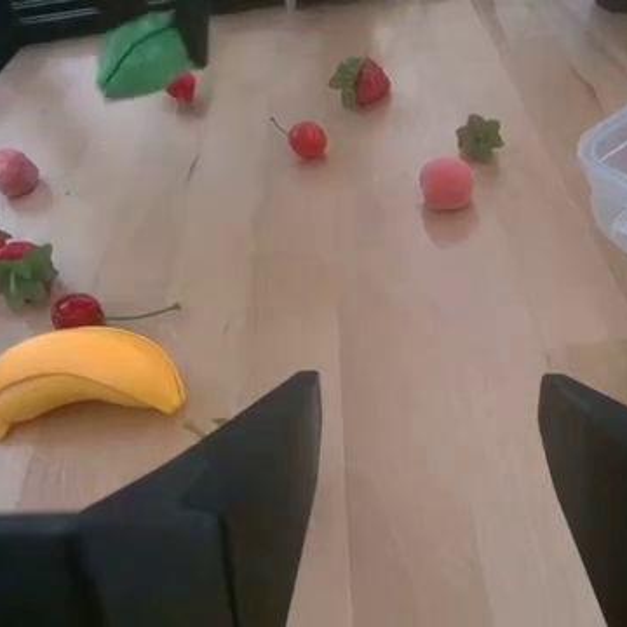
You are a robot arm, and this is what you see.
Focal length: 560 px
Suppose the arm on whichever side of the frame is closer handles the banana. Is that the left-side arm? yes
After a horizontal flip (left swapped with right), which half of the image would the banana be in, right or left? right
